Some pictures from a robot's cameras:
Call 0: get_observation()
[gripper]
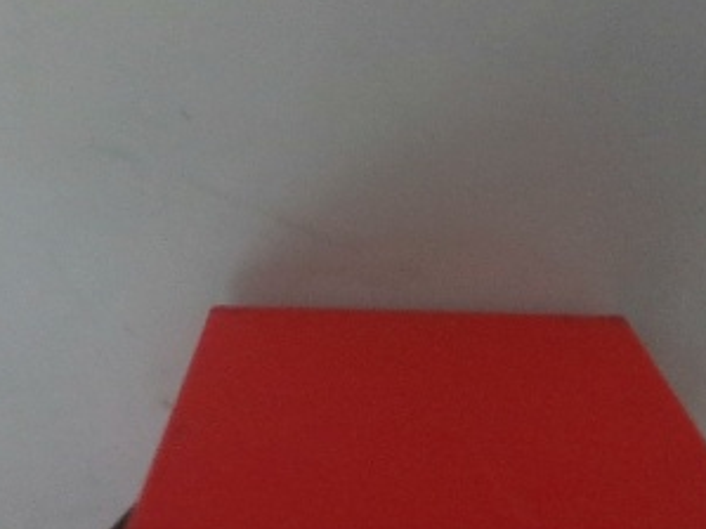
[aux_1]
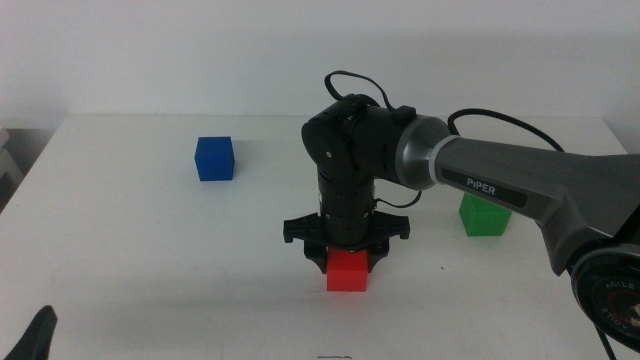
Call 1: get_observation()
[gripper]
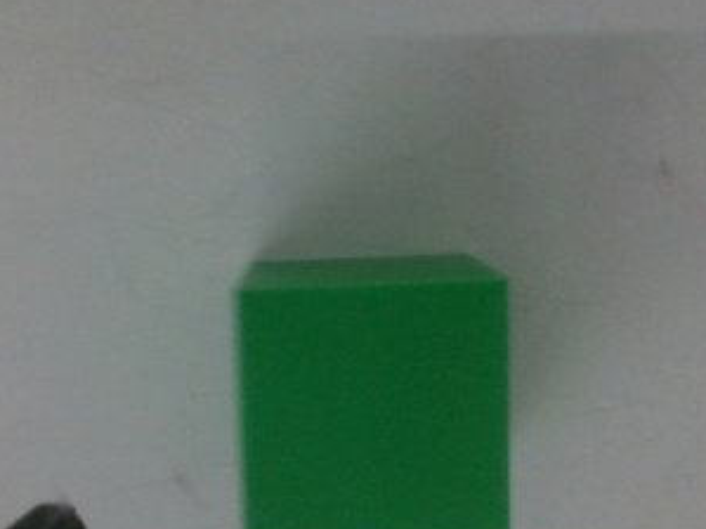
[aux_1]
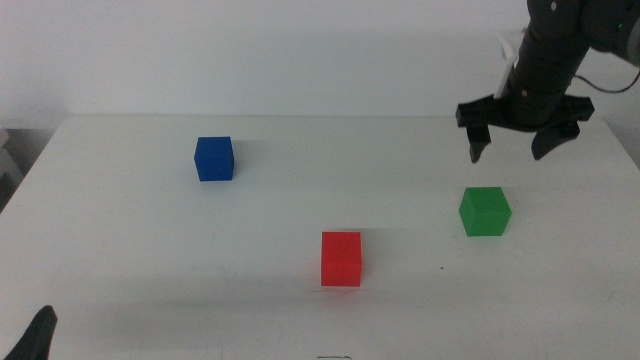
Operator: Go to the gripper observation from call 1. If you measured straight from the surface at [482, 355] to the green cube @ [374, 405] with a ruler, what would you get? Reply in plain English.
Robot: The actual distance between the surface at [482, 355] and the green cube @ [374, 405] is close to 22 millimetres.
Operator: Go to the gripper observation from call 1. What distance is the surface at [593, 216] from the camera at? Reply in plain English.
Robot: The camera is separated from the surface at [593, 216] by 248 millimetres.
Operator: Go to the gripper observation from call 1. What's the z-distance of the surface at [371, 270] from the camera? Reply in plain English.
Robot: The depth of the surface at [371, 270] is 229 millimetres.
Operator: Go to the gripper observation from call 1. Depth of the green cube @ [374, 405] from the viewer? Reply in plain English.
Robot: Seen from the camera, the green cube @ [374, 405] lies at a depth of 198 millimetres.
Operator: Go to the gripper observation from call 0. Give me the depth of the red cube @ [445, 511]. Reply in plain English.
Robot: Seen from the camera, the red cube @ [445, 511] lies at a depth of 86 millimetres.
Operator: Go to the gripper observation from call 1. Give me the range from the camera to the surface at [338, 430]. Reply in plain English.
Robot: Looking through the camera, the surface at [338, 430] is about 198 millimetres away.
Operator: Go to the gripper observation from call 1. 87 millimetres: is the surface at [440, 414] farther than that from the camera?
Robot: yep
